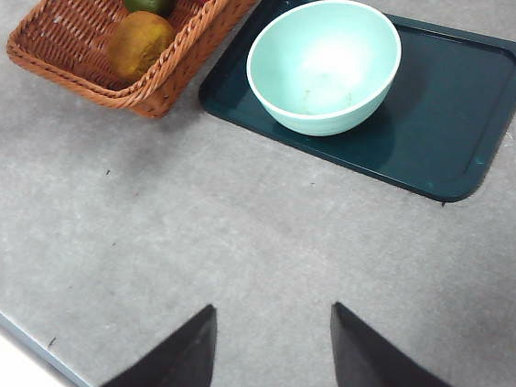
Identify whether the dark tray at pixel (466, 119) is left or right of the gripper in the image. Right
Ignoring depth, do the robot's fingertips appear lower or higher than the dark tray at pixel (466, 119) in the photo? Lower
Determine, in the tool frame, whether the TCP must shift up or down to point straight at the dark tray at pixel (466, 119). Up
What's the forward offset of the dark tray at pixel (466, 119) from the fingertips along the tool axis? 242 millimeters
